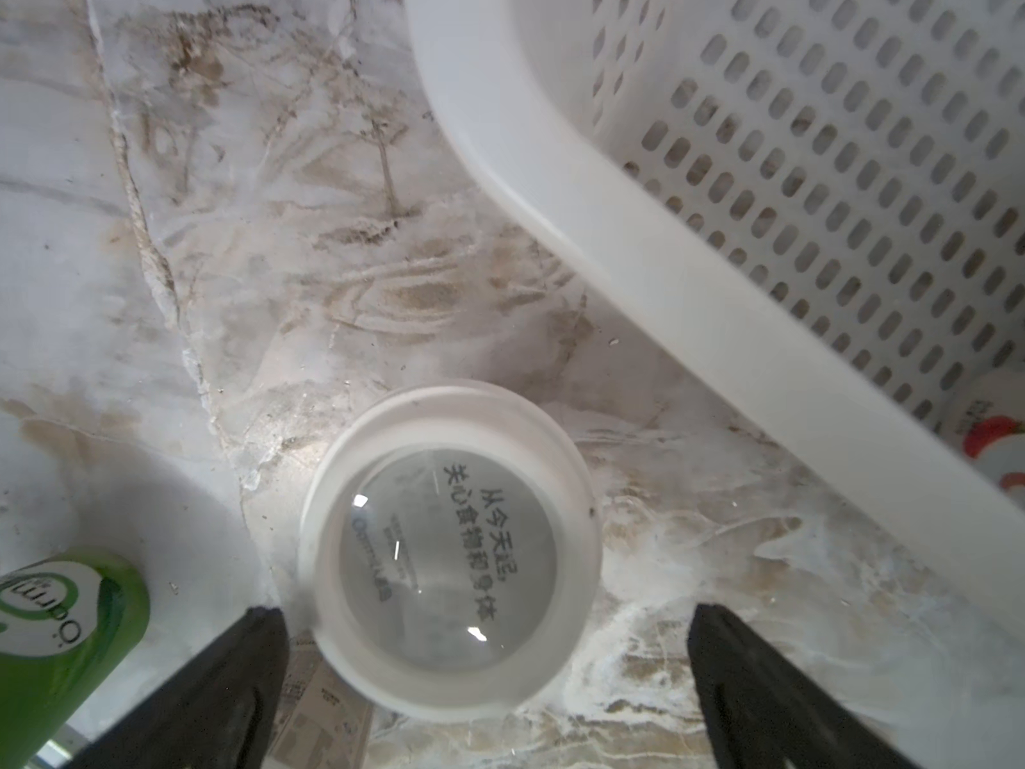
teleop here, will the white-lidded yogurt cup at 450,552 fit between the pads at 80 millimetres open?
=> Yep.
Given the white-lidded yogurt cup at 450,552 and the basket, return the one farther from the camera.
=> The white-lidded yogurt cup.
